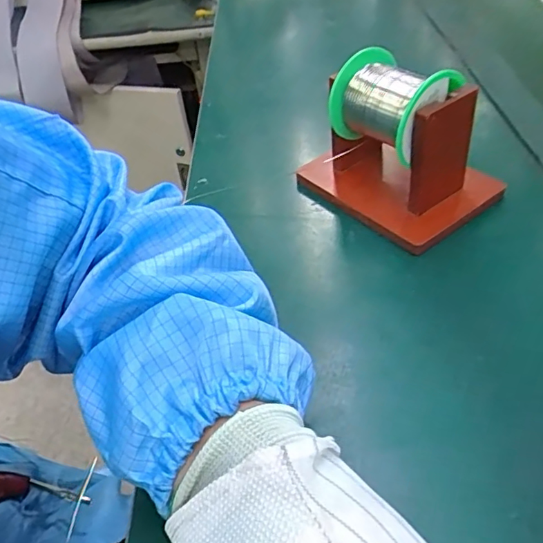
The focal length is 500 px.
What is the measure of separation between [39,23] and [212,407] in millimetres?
1186

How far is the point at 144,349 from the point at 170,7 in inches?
40.04

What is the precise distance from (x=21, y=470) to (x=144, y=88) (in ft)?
2.70

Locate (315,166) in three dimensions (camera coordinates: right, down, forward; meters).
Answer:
(0.036, -0.087, 0.415)

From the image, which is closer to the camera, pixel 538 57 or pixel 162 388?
pixel 162 388

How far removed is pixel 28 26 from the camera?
3.652 feet

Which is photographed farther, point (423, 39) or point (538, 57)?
point (423, 39)

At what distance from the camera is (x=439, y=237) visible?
1.159 ft

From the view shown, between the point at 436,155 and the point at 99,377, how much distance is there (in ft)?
0.85

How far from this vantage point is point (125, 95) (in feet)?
3.39

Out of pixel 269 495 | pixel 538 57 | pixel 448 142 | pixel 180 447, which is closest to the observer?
pixel 269 495

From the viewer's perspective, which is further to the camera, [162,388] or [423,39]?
[423,39]

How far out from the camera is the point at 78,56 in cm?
100.2

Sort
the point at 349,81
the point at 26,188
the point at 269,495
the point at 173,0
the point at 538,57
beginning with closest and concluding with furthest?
the point at 269,495
the point at 26,188
the point at 349,81
the point at 538,57
the point at 173,0

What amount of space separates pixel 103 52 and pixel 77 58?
0.172 ft

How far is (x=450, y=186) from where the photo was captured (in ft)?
1.23

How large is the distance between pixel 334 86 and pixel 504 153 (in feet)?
0.56

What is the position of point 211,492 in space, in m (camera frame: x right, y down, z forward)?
(-0.021, 0.076, 0.172)

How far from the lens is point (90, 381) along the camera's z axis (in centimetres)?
22.4

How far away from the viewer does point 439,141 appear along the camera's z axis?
334 millimetres

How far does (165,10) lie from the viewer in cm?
103.3

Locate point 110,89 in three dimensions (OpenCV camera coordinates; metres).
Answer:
(-0.330, -0.374, 1.028)

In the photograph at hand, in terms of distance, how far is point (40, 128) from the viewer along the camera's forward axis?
0.956ft
